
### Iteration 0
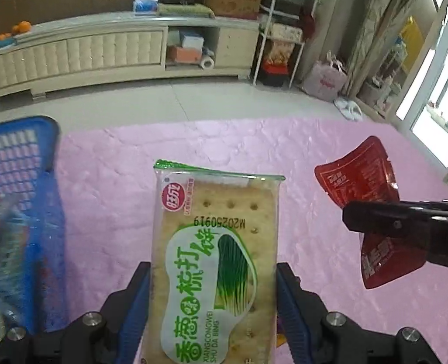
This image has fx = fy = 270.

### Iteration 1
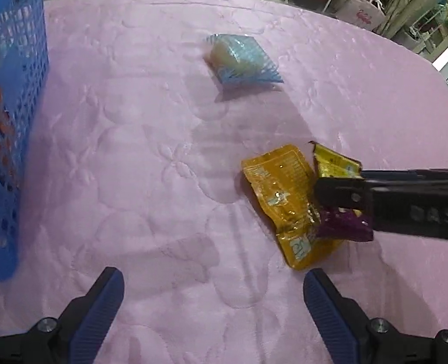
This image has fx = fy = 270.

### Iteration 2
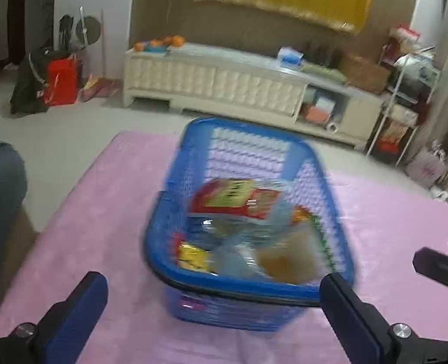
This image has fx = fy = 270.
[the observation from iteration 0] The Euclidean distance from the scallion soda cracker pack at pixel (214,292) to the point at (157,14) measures 154.8 cm.

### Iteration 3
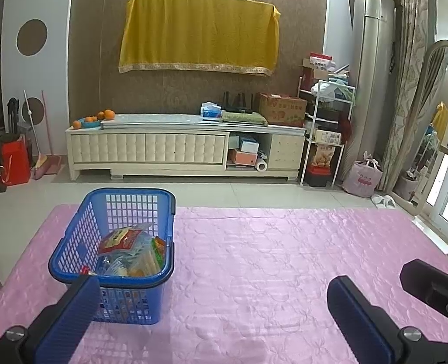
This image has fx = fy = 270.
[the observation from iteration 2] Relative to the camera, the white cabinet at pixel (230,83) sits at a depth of 154.6 cm.
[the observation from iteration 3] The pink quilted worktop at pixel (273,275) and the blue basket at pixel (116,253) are 30.8 cm apart.
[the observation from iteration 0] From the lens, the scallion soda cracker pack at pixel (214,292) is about 10.8 cm away.
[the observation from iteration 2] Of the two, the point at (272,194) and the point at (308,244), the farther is the point at (272,194).
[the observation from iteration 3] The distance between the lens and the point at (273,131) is 184.9 cm.
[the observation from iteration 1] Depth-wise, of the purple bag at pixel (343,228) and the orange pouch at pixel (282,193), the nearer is the purple bag.
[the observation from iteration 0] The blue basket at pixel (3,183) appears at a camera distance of 24.2 cm.
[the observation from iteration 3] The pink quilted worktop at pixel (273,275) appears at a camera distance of 51.2 cm.
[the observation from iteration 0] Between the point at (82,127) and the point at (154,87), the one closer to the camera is the point at (82,127).
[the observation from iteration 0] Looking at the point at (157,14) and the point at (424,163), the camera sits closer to the point at (424,163).
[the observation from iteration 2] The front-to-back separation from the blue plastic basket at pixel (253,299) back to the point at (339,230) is 7.0 cm.
